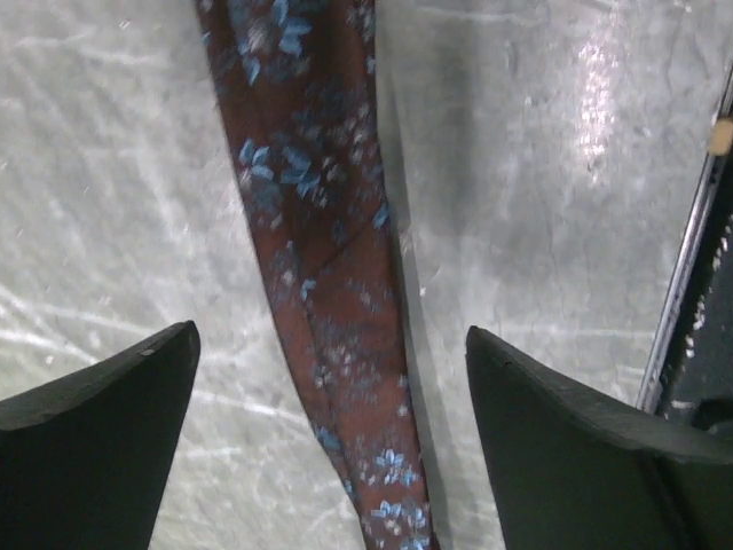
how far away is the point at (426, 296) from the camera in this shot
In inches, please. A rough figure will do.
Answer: The depth is 7in.
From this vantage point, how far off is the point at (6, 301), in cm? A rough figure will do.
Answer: 20cm.
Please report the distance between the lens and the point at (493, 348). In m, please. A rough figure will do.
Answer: Roughly 0.12m from the viewpoint.
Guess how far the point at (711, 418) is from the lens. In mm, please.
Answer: The depth is 187mm.
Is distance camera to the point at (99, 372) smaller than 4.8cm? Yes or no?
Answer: No.
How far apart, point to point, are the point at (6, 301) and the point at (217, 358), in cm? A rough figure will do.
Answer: Approximately 9cm.
